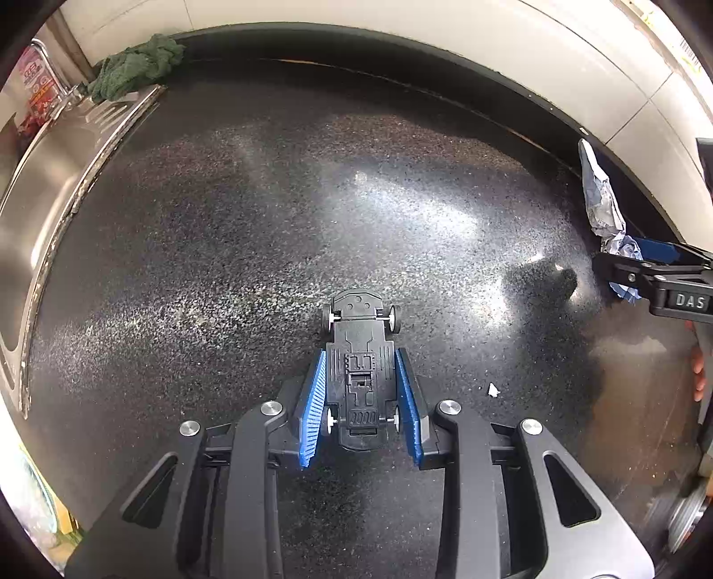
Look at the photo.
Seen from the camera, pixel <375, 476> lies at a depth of 11.7cm.
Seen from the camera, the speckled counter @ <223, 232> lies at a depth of 14.3cm.
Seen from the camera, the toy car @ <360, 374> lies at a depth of 10.9cm.
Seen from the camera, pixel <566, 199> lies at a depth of 17.1cm.
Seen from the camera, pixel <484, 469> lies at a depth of 5.1cm.
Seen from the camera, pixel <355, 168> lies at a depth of 16.2cm.
